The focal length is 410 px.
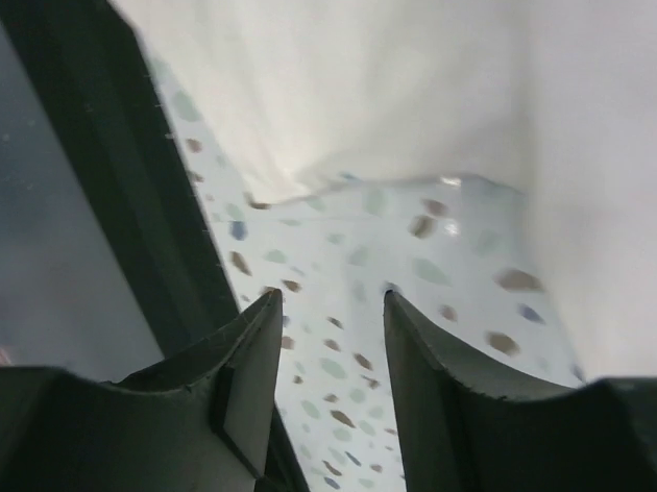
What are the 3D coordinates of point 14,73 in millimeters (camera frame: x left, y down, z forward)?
(220, -121, 289)

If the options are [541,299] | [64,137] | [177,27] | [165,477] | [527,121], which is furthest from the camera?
[64,137]

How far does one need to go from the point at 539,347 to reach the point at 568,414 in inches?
7.28

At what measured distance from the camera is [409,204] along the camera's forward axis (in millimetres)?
200

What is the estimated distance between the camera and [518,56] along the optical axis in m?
0.151

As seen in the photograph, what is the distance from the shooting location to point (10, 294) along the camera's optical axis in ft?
1.598

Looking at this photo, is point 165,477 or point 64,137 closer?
point 165,477

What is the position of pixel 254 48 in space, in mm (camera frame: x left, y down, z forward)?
(36, -96, 200)

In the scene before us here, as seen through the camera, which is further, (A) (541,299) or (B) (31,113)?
(B) (31,113)

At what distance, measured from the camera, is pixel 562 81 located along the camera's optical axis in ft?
0.486

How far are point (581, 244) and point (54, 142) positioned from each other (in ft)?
1.135

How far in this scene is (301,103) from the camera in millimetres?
202

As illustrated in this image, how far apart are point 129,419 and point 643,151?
0.584ft

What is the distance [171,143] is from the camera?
25.4 cm

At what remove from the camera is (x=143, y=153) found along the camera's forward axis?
0.267 m

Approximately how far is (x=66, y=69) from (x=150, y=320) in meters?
0.204

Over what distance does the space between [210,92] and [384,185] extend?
0.358 ft

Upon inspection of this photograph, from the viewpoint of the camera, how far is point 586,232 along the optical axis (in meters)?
0.167

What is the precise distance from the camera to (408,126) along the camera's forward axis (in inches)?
7.19

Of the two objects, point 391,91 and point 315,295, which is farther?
point 315,295

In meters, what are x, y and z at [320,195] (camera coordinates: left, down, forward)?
(0.004, -0.027, 0.222)

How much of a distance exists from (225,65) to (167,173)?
0.287ft

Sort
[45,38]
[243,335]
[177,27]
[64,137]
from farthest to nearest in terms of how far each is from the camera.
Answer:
1. [64,137]
2. [45,38]
3. [177,27]
4. [243,335]
